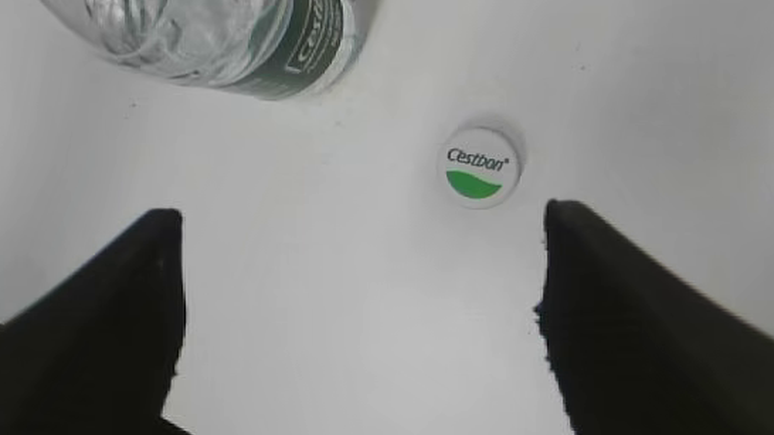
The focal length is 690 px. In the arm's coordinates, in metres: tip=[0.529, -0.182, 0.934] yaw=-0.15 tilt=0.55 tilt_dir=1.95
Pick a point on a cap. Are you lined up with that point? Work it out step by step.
Cap: at (481, 169)
Where the gripper would land: (471, 196)
Gap right in the image ≈ 0.003 m
Gap up in the image ≈ 0.011 m
Image right, in the arm's axes = (cos(yaw), sin(yaw)) = (cos(-0.15), sin(-0.15)) = (0.989, -0.149)
Image up, in the arm's axes = (-sin(yaw), cos(yaw)) = (0.149, 0.989)
Move = gap right × image right + gap up × image up = 0.003 × (0.989, -0.149) + 0.011 × (0.149, 0.989) = (0.005, 0.010) m
Target = tip + move = (0.529, -0.182) + (0.005, 0.010) = (0.534, -0.172) m
Distance to move = √(0.005² + 0.010²) = 0.011 m
Lined up (within 0.02 m)? 0.011 < 0.02, so yes
